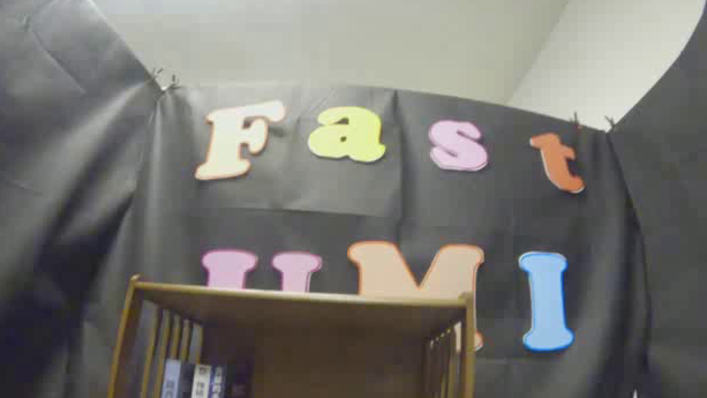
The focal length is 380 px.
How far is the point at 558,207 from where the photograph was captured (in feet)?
3.516

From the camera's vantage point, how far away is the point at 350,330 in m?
0.729

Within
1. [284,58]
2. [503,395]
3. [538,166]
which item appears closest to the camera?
[503,395]

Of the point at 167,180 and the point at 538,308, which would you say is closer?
the point at 538,308

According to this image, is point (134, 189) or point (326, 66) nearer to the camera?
point (134, 189)

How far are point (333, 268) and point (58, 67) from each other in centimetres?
100.1

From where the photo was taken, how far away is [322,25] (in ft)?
5.561

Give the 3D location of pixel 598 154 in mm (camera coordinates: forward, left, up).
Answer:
(1238, -942, 257)

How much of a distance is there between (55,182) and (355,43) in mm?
1557

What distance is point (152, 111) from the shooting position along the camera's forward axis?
48.00 inches

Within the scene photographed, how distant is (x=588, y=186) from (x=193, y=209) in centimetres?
127.6

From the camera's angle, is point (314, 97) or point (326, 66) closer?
point (314, 97)

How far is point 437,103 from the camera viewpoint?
1318 mm

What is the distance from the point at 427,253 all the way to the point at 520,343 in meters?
0.359

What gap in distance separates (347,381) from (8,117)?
3.438ft

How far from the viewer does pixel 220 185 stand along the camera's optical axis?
1.053 meters

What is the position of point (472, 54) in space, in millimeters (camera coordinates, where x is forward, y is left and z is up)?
(1852, -652, 923)

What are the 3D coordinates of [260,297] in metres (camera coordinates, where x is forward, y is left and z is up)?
(0.530, 0.138, -0.165)

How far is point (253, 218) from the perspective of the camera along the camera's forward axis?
3.237 feet

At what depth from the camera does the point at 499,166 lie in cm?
115.0

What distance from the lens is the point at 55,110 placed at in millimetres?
736

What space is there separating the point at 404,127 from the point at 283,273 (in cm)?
67.6

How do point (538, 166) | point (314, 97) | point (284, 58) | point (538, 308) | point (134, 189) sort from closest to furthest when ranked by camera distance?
point (538, 308) < point (134, 189) < point (538, 166) < point (314, 97) < point (284, 58)
